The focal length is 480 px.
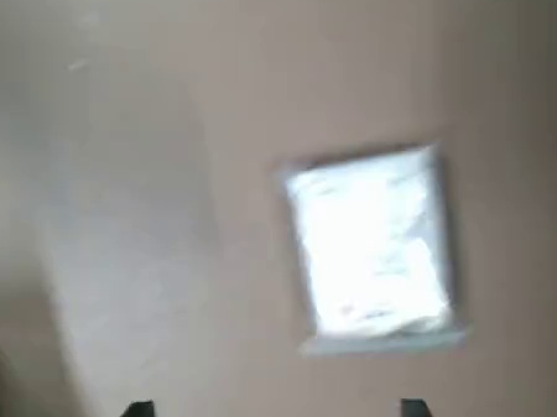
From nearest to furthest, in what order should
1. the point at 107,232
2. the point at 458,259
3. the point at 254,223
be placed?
1. the point at 458,259
2. the point at 254,223
3. the point at 107,232

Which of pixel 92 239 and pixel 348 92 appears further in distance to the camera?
pixel 92 239

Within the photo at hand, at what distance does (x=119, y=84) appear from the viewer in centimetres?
28.6

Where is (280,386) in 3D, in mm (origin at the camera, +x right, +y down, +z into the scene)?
(1, 115, 303)

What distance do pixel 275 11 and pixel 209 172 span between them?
0.095 metres

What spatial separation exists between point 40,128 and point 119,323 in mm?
131

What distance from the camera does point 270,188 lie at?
28.0 cm

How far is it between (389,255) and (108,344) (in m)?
0.196

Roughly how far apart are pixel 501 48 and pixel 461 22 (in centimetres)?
2.5

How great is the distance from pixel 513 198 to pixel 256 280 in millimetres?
154

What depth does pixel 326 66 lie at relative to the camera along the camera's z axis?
261mm

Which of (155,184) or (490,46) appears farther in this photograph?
(155,184)

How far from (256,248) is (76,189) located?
118 mm

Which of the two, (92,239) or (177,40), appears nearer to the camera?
(177,40)

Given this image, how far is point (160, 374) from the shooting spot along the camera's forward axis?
1.045ft

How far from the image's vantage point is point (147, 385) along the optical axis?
0.322m

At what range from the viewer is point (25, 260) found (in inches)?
12.65

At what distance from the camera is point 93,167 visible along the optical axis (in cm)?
29.9

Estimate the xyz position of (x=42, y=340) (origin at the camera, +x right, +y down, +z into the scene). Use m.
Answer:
(-0.161, 0.091, 0.331)

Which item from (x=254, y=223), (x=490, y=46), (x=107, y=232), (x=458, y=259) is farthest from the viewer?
(x=107, y=232)

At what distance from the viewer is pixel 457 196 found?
259 millimetres

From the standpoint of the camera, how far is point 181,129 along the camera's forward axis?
28.4 centimetres

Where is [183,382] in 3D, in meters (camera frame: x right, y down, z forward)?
(-0.063, 0.117, 0.316)
